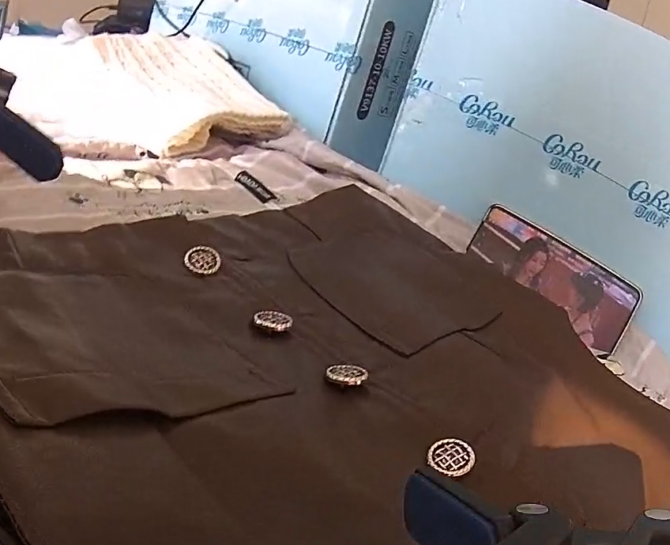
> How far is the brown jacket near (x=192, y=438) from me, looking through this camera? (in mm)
211 mm
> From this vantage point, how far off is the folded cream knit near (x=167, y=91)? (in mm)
585 mm
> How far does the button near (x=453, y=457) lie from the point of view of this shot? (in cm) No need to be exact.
24 cm
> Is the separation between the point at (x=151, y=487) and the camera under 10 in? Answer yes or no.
Yes
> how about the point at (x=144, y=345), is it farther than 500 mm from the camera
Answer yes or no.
No
